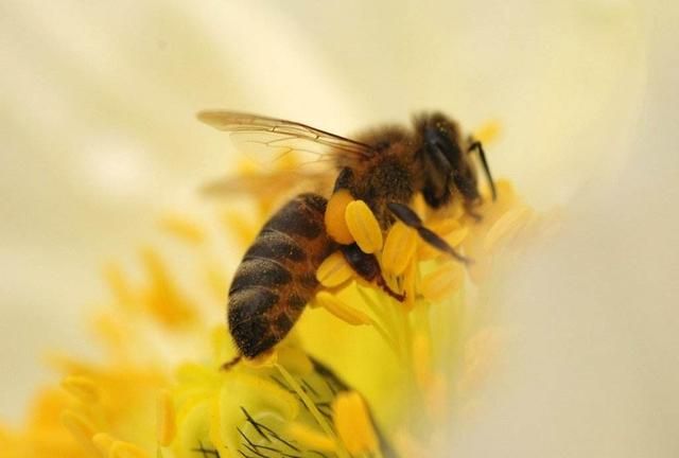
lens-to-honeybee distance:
8.0cm
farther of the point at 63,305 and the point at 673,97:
the point at 63,305
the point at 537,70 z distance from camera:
9.5cm
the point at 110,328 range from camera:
10.3cm
